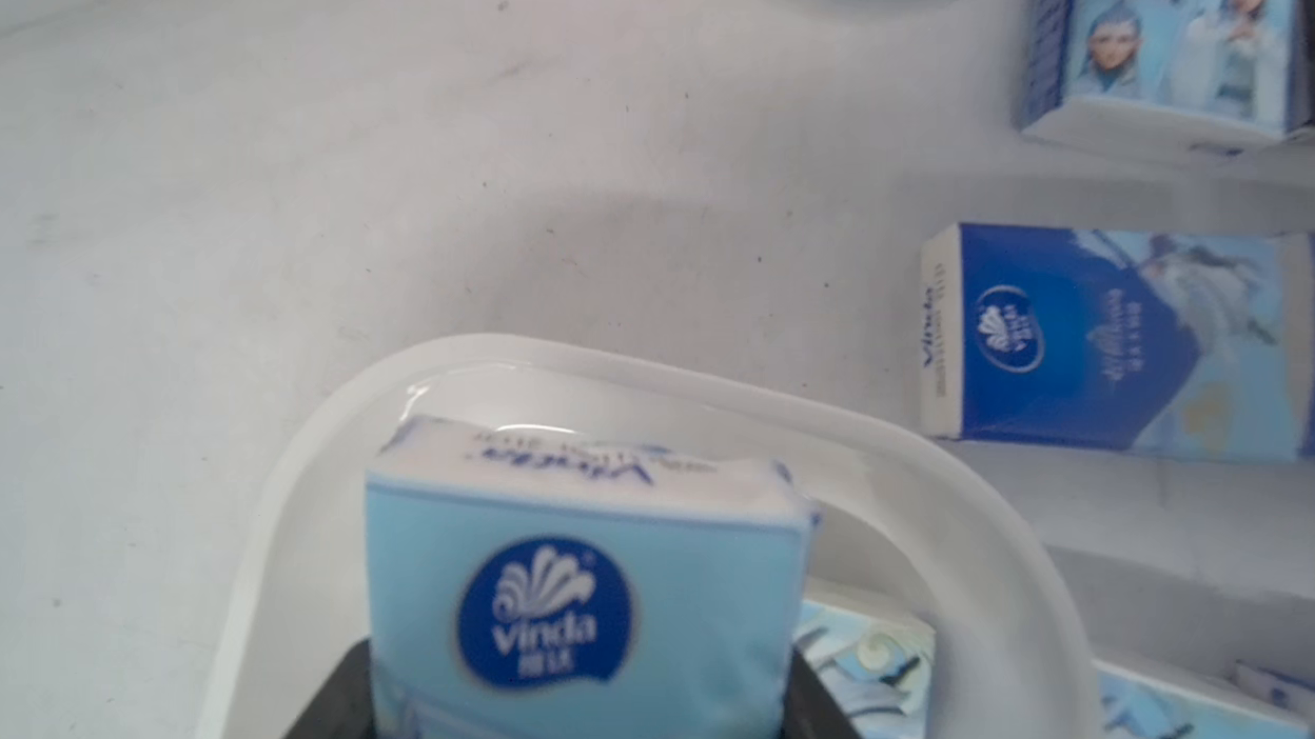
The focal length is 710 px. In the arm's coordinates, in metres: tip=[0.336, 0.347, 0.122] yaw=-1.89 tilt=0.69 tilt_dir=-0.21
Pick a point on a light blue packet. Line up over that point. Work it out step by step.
Light blue packet: at (572, 546)
Going straight down, the gripper lands at: (578, 675)
Gap right in the image ≈ 0.001 m
Gap up in the image ≈ 0.018 m
Image right, in the arm's axes = (cos(yaw), sin(yaw)) = (cos(-1.89), sin(-1.89)) = (-0.314, -0.949)
Image up, in the arm's axes = (-sin(yaw), cos(yaw)) = (0.949, -0.314)
Move = gap right × image right + gap up × image up = 0.001 × (-0.314, -0.949) + 0.018 × (0.949, -0.314) = (0.017, -0.007) m
Target = tip + move = (0.336, 0.347) + (0.017, -0.007) = (0.353, 0.340) m
Distance to move = √(0.017² + (-0.007)²) = 0.018 m
Already lined up (within 0.02 m)? 0.018 < 0.02, so yes
